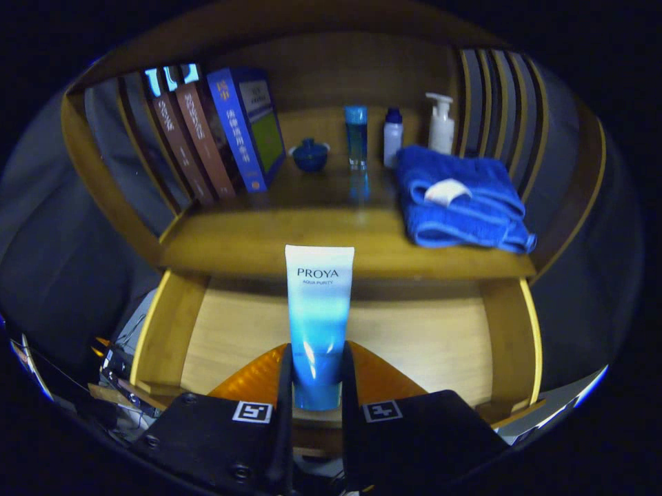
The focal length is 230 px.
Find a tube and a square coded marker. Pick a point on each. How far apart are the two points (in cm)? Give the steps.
Tube: pixel (318, 310), depth ≈ 13.1 cm
Square coded marker: pixel (252, 412), depth ≈ 5.7 cm
Offset in the image plane ≈ 3.4 cm
Depth offset = 13.1 - 5.7 = 7.4 cm
Total distance = sqrt(offset in the image plane^2 + depth offset^2) = sqrt(3.4^2 + 7.4^2) = 8.1 cm
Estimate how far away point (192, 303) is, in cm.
32.7
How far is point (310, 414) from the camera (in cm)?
23.0
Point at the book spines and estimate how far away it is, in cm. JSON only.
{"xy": [232, 131], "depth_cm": 26.2}
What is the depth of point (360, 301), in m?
0.321
